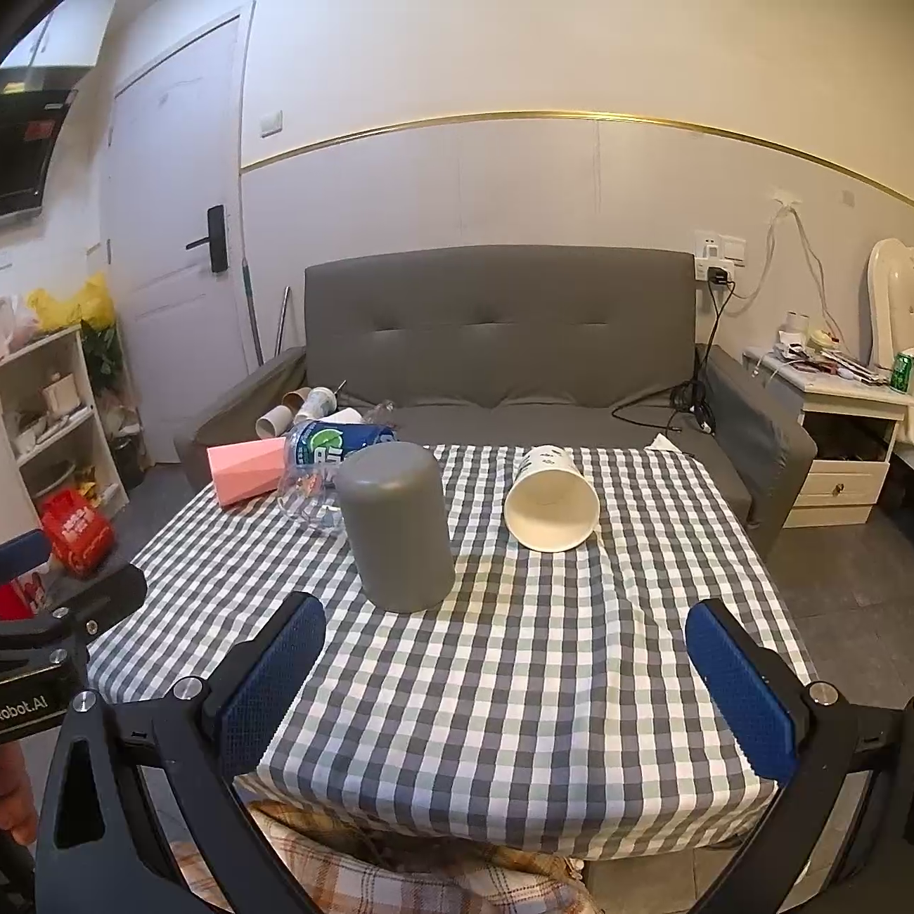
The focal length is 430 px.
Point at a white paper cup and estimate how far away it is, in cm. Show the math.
Position in the image: (552, 509)
Opposite edges: (509, 529), (583, 476)
Apparent span = sqrt((583 - 509)^2 + (529 - 476)^2) = 91 px
Actual span: about 6.9 cm
Distance from the camera = focal length * actual span / apparent span = 430 * 6.9 / 91 = 32.6 cm
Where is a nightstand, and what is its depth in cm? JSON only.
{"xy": [860, 455], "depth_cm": 104.1}
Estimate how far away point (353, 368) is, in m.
1.179
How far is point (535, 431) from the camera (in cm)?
100.8
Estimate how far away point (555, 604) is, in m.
0.282
